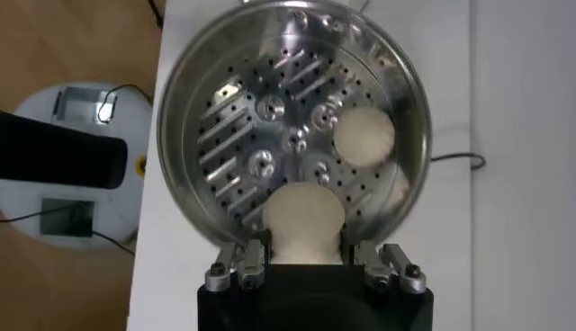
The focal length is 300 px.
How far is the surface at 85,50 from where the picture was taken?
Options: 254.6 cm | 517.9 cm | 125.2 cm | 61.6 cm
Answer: 125.2 cm
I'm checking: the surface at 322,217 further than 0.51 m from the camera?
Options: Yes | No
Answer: No
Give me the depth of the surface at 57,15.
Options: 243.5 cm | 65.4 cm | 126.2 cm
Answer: 126.2 cm
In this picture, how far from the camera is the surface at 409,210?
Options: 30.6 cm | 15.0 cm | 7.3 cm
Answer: 30.6 cm
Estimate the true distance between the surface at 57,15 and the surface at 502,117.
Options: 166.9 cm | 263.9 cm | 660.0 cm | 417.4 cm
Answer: 166.9 cm
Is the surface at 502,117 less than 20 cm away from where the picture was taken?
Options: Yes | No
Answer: No
